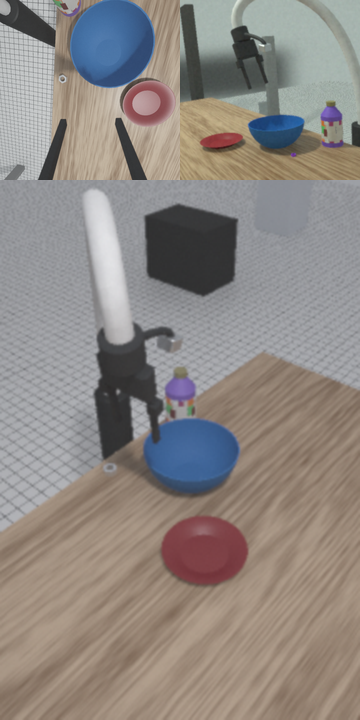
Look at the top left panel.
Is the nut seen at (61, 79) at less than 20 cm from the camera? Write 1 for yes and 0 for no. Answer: 0
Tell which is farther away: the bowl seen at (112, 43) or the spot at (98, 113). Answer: spot at (98, 113)
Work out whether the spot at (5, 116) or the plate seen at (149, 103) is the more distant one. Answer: spot at (5, 116)
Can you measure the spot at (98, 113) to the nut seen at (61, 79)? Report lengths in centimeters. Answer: 18
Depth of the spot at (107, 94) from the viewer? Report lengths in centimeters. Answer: 33
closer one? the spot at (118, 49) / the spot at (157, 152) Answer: spot at (118, 49)
